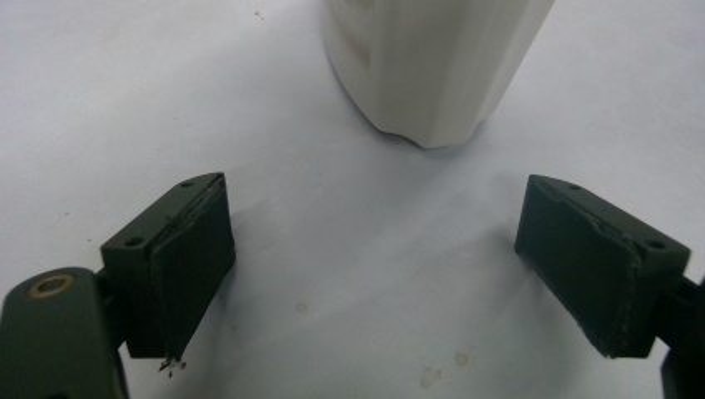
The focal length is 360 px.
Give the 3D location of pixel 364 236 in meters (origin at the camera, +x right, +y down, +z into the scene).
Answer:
(0.004, 0.011, 0.106)

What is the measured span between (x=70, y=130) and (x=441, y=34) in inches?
4.76

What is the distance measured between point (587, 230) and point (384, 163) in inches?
2.40

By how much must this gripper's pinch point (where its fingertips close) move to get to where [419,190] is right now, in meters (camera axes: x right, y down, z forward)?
(0.011, -0.005, 0.001)

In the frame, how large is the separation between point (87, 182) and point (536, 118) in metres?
0.15

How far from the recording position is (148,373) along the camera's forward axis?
3.57 inches

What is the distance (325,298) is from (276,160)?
0.05 m

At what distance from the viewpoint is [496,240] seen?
0.11m

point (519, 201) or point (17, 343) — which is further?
point (519, 201)

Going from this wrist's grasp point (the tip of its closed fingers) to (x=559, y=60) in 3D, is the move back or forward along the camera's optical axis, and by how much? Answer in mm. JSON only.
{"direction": "forward", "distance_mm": 24}

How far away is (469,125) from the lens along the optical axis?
10.9 cm

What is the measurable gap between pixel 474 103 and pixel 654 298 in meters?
0.06

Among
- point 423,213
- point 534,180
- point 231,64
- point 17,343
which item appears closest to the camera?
point 17,343

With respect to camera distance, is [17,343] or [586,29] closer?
[17,343]

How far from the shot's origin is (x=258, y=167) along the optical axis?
0.12 meters

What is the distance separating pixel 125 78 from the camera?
128 mm

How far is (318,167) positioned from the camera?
0.378ft

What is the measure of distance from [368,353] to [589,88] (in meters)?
0.12

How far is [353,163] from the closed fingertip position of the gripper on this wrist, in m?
0.02

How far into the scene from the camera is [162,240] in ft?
0.22

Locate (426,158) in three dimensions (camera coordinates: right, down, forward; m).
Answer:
(0.024, -0.013, 0.117)

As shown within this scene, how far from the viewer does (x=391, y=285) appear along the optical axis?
10.1 cm

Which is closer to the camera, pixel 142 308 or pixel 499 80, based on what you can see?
pixel 142 308

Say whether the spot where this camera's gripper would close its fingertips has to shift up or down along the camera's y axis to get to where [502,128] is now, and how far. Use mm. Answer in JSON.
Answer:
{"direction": "up", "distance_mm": 26}

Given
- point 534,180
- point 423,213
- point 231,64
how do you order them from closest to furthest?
point 534,180 → point 423,213 → point 231,64

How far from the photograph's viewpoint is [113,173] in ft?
0.37

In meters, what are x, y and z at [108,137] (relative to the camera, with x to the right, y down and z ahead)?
(-0.080, -0.021, 0.118)
